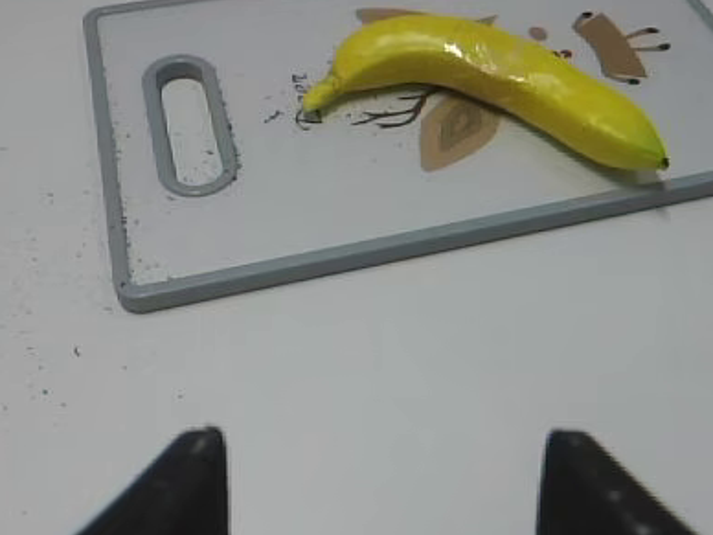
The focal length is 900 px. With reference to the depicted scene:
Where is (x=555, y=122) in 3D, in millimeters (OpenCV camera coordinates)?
(97, -70, 436)

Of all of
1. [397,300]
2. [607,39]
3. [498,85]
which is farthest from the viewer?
[607,39]

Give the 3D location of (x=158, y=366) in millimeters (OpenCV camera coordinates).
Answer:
(-83, 42, 380)

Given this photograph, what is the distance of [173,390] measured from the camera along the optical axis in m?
0.373

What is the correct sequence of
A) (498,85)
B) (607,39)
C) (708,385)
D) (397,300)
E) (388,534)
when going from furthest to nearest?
(607,39) → (498,85) → (397,300) → (708,385) → (388,534)

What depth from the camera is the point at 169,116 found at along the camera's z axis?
0.473 meters

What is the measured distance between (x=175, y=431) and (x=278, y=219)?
11.3 centimetres

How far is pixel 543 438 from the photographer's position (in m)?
0.356

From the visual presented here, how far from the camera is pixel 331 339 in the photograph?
0.387m

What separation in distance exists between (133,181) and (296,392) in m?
0.144

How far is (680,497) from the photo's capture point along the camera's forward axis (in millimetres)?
341

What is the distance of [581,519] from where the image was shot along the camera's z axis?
9.9cm

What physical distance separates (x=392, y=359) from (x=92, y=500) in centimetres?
13.0

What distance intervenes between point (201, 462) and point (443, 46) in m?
0.379

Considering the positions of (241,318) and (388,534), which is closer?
(388,534)

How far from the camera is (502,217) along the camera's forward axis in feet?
1.376

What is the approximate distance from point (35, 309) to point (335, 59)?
0.194 m

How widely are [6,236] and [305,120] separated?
15.6 cm

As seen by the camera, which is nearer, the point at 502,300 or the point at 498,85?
the point at 502,300

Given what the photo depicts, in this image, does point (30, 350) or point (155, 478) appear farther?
point (30, 350)

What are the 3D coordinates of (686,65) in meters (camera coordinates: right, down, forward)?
(0.178, -0.109, 0.487)

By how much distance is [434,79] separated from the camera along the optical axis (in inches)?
18.37

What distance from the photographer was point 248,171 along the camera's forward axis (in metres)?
0.443
